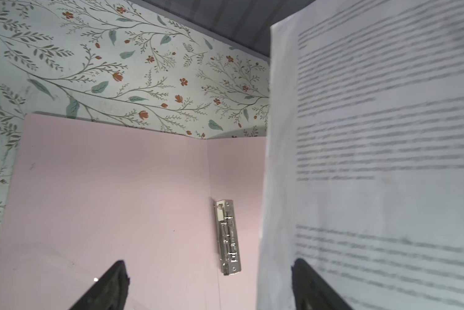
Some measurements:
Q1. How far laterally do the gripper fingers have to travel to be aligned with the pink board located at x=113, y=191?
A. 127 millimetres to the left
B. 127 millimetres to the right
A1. A

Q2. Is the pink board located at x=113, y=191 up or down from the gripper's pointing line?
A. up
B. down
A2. B

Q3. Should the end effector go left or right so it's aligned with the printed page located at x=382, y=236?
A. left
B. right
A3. B

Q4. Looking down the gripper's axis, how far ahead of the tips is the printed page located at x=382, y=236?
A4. 21 millimetres

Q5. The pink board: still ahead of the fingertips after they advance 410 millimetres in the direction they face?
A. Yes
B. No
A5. B

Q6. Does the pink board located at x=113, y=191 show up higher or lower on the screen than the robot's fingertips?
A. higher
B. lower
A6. A

